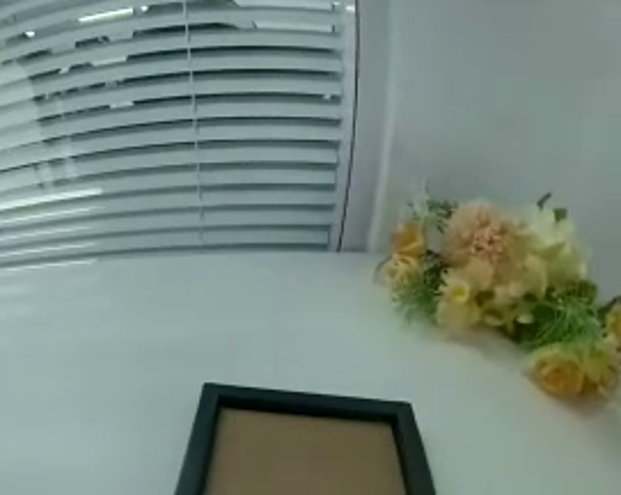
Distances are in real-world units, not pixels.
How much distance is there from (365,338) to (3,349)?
0.280 meters

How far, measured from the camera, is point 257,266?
0.353m

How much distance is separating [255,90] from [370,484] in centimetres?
35.8

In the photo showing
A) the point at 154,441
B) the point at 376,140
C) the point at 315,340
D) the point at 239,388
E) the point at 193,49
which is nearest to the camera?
the point at 154,441

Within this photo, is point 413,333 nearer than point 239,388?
No

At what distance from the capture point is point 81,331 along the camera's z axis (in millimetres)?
220

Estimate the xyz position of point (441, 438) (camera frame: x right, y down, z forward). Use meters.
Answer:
(0.078, 0.095, 0.178)

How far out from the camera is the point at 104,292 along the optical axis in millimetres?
280

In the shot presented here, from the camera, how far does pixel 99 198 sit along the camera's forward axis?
35.1cm

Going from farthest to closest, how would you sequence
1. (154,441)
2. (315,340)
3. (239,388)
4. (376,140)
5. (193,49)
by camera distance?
(376,140) → (193,49) → (315,340) → (239,388) → (154,441)

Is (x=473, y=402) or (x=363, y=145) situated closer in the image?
(x=473, y=402)

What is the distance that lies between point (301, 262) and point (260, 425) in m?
0.224

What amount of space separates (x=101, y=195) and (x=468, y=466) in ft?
1.325

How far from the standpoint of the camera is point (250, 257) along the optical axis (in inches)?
14.77

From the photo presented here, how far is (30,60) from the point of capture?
28.3cm

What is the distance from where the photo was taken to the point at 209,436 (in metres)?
0.147

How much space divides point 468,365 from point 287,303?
143mm

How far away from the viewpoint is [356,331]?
0.265 metres

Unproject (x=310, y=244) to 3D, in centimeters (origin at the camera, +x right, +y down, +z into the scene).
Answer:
(0.0, -0.4, 44.2)

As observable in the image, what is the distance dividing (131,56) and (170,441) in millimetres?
362

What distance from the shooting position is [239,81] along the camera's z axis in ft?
1.186

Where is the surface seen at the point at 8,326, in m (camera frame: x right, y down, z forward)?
(-0.250, 0.052, 0.212)

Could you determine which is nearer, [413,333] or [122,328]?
[122,328]
